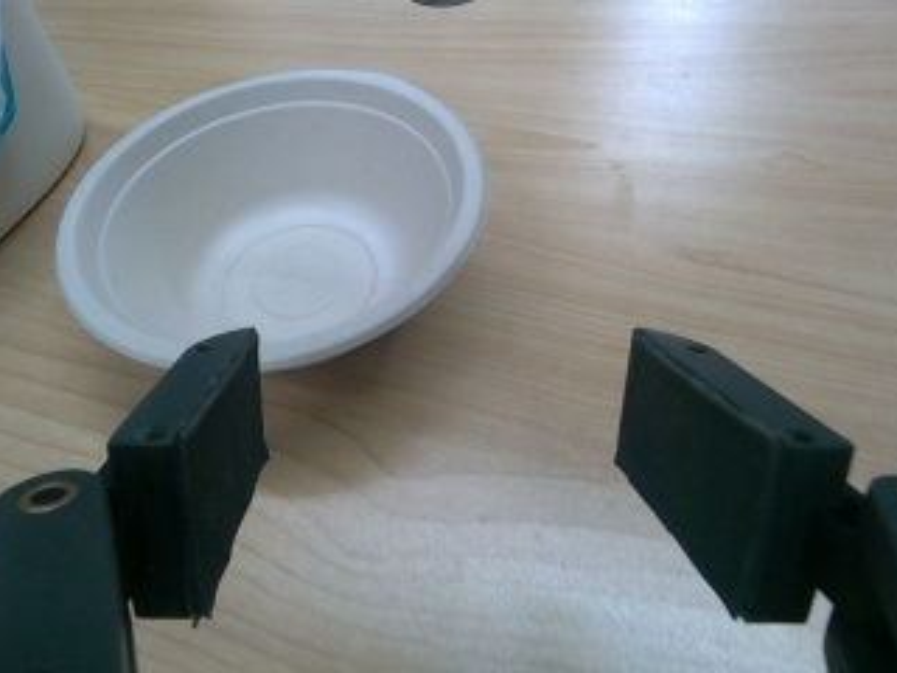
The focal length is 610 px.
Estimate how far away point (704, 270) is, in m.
0.209
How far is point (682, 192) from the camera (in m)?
0.232
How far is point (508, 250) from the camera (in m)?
0.224
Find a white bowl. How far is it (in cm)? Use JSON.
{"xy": [276, 214], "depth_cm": 23.8}
